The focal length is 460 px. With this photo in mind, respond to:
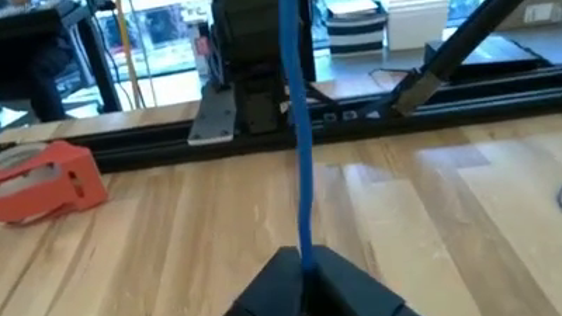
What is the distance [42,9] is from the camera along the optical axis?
156.9 cm

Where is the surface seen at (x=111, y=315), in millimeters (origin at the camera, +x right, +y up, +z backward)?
(-124, -115, -317)

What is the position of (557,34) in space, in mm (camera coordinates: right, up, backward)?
(1645, 733, -2882)

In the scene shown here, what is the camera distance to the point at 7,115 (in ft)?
8.184

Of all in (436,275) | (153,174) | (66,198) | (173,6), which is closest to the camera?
(436,275)

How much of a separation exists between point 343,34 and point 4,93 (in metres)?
1.995

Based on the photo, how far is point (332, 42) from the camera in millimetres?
3022

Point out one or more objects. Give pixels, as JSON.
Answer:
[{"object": "thin blue cord", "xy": [297, 101]}]

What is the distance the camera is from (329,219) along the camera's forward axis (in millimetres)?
386

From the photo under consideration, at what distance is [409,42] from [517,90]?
262.1 centimetres

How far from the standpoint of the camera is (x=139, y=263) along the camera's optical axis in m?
0.364

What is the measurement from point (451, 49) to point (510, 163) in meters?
0.127

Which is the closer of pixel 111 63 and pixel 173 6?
pixel 111 63

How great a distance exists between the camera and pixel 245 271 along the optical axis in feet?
1.123

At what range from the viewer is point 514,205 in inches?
14.75

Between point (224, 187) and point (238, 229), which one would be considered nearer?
point (238, 229)

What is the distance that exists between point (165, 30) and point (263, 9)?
122.00 inches

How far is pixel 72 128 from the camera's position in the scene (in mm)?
625
